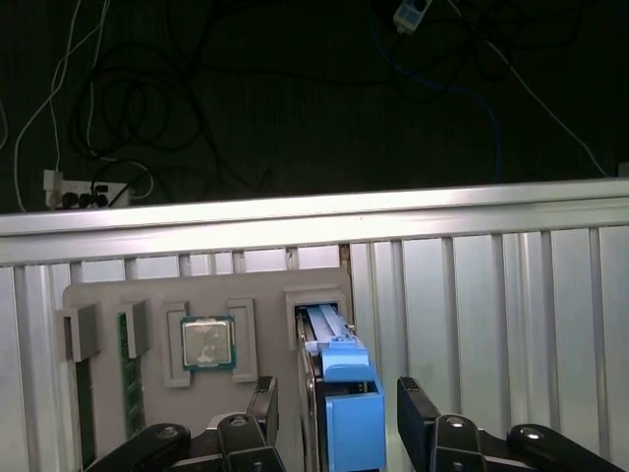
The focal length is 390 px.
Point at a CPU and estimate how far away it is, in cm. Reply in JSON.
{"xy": [207, 344], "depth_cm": 26.8}
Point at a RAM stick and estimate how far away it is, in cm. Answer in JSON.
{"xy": [124, 378], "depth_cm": 25.2}
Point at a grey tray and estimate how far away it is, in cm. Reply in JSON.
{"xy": [109, 296], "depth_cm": 27.5}
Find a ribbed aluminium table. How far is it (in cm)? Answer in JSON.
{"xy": [491, 296], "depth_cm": 30.0}
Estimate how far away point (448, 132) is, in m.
1.147
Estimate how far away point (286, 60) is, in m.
1.114
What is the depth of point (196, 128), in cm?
111.1
